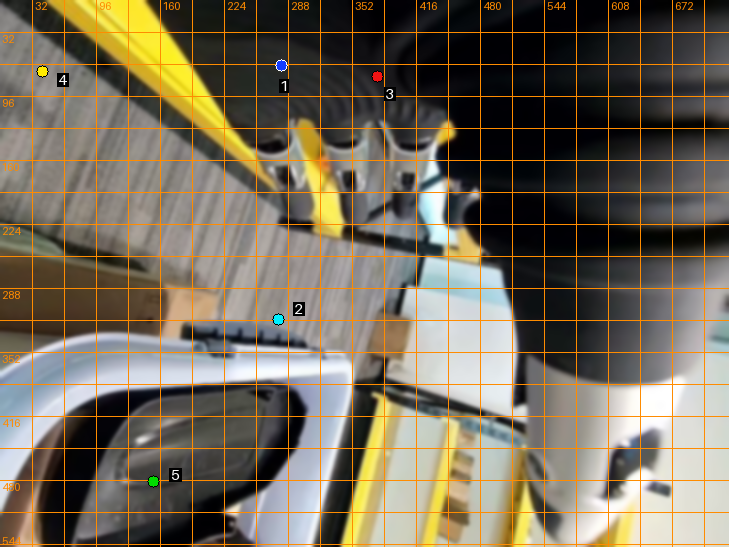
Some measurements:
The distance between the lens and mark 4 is 50.8cm.
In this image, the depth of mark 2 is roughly 107.4cm.
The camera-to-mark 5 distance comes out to 29.6cm.
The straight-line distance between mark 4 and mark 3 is 70.5cm.
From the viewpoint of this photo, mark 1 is 7.3cm away.
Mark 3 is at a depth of 7.0cm.
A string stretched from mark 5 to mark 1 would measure 34.2cm.
